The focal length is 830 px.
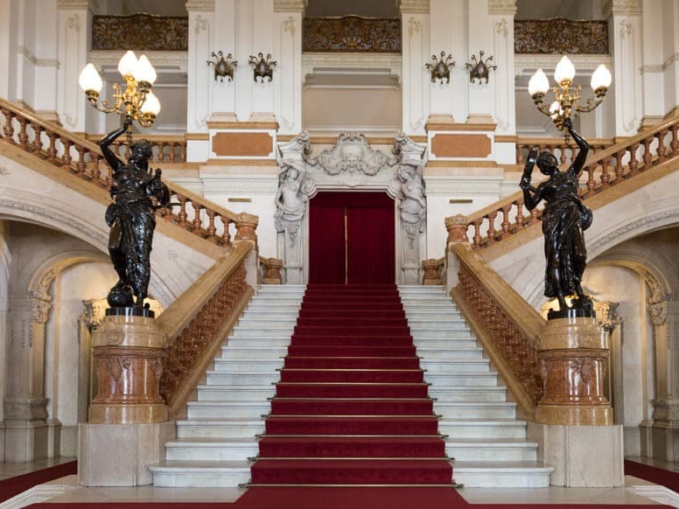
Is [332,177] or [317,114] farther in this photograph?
[317,114]

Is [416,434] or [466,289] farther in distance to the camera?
[466,289]

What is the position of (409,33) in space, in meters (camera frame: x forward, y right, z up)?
(15.42, 1.30, 4.09)

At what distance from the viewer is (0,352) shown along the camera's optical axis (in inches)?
485

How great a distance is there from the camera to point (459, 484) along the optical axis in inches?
247

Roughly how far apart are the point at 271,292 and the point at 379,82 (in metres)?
6.86

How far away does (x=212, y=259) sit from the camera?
10731 mm

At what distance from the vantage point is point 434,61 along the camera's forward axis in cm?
1508

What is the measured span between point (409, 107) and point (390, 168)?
1223 millimetres

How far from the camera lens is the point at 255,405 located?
25.0 ft

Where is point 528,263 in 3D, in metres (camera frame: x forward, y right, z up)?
(10.71, 2.43, -0.12)

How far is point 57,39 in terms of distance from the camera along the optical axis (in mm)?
15312

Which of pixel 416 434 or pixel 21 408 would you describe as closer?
pixel 416 434

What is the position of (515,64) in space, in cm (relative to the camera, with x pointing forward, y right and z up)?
(1570, 333, 360)

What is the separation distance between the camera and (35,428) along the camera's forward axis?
12.6 metres

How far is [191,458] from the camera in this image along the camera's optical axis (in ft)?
22.3

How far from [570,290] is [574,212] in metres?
0.64

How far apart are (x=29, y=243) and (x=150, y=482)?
7.36 metres

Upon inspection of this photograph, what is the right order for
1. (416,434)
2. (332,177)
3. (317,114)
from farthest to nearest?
(317,114) > (332,177) > (416,434)

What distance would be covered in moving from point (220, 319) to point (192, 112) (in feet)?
22.2

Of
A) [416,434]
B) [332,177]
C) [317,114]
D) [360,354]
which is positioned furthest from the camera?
[317,114]

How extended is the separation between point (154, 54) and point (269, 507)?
12011 mm

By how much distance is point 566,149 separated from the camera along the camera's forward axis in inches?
574
